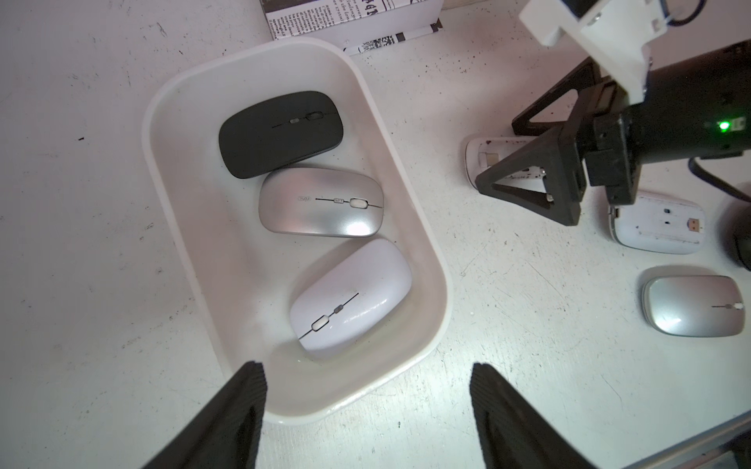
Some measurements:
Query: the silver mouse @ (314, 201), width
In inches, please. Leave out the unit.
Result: 2.2
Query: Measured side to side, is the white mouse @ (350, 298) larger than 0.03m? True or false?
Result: True.
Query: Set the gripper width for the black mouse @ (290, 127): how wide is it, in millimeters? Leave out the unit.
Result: 58
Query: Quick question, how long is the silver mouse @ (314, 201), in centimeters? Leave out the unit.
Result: 11.0
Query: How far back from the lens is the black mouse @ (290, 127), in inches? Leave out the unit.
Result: 9.3
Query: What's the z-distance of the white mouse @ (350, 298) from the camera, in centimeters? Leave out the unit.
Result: 22.0
